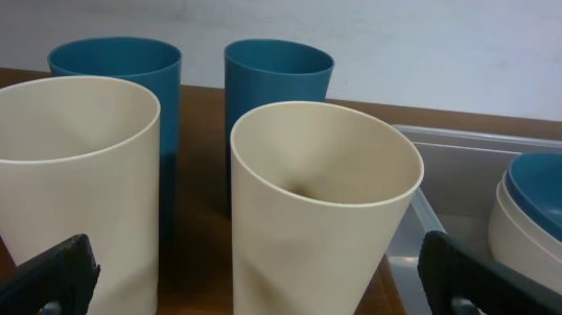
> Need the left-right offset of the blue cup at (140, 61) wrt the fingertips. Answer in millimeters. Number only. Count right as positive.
-100
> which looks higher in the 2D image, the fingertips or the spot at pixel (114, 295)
the fingertips
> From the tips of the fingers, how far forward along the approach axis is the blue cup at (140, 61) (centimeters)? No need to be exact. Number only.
21
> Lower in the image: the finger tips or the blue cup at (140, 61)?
the finger tips
